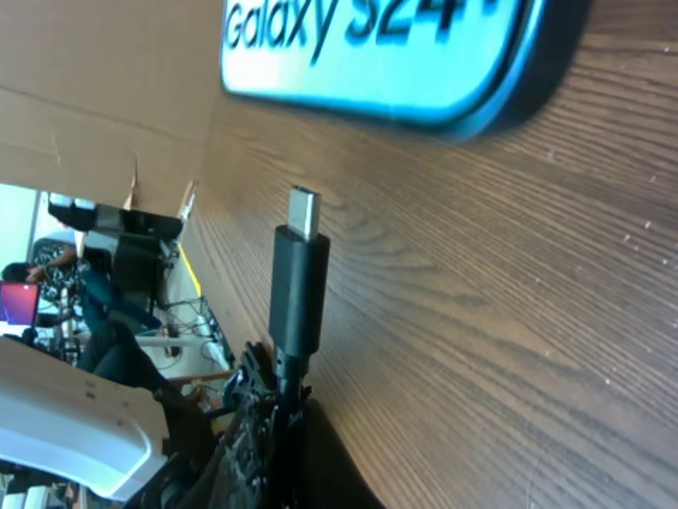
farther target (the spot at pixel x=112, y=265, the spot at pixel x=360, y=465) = the spot at pixel x=112, y=265
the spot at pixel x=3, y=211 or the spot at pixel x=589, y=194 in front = the spot at pixel x=589, y=194
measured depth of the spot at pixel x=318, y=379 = 43.8 cm
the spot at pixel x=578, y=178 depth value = 26.8 cm
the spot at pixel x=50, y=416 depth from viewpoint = 25.8 cm
